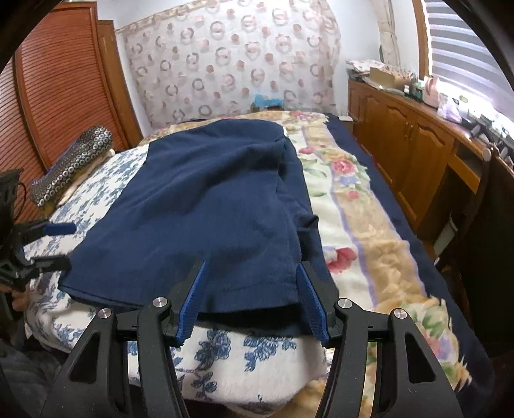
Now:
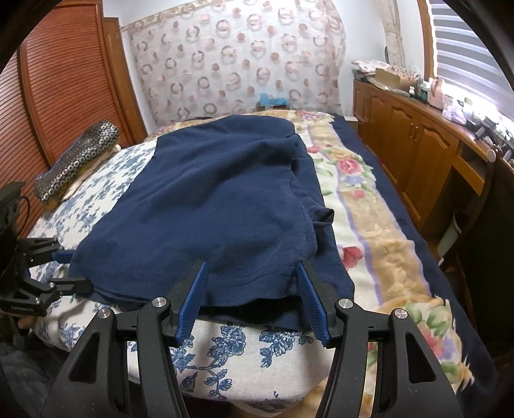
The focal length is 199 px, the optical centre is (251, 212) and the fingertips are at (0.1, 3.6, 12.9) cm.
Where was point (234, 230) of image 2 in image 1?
[219, 236]
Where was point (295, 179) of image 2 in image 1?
[282, 184]
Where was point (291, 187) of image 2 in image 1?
[277, 193]
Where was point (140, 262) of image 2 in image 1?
[131, 269]
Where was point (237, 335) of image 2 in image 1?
[223, 340]
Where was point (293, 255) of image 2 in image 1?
[277, 262]
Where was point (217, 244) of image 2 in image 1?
[203, 250]
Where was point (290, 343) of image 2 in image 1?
[274, 349]
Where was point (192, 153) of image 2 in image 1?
[183, 158]
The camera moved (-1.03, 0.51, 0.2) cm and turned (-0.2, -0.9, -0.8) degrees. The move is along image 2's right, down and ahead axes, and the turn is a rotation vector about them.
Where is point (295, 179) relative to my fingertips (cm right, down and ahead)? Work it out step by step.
In image 1: (282, 184)
Lens distortion: small
With the camera's turn undone = (282, 184) rotated by (0.2, 0.9, 0.8) degrees = (286, 184)
Disparity in x = 286 - 295 = -9 px, too small to triangulate
Depth by eye: about 20.5 cm
Right of the camera: about 4.7 cm
Down from the camera: about -3.6 cm
From the fingertips = (right, down, depth) - fingertips = (4.7, -3.6, 20.5) - (0.1, 3.6, 12.9) = (4.6, -7.2, 7.6) cm
Between the fingers? no
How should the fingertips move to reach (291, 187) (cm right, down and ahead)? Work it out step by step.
In image 1: (277, 193)
Lens distortion: small
With the camera's turn undone = (277, 193) rotated by (0.2, 0.9, 0.8) degrees = (280, 193)
Disparity in x = 280 - 291 = -11 px
Pixels from centre = 280 - 251 = 29 px
Depth = (focal length * move right - pixels from centre * move ahead) / disparity = (199 * (-1.03) - 29 * 0.2) / (-11) = (-204.97 - 5.8) / (-11) = -210.77 / (-11) = 19.2 cm
Right of the camera: about 4.0 cm
Down from the camera: about -2.5 cm
From the fingertips = (right, down, depth) - fingertips = (4.0, -2.5, 19.2) - (0.1, 3.6, 12.9) = (3.9, -6.1, 6.3) cm
Between the fingers? no
